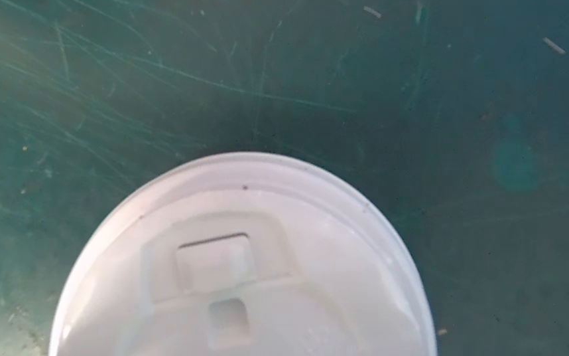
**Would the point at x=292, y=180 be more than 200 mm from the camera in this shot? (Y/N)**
N

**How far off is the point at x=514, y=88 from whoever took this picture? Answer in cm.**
12.7 cm

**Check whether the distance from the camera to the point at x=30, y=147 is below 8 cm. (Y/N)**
N

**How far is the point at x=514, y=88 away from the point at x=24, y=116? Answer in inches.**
5.1 in

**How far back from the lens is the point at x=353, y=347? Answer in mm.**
94 mm

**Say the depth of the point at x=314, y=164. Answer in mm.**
120 mm

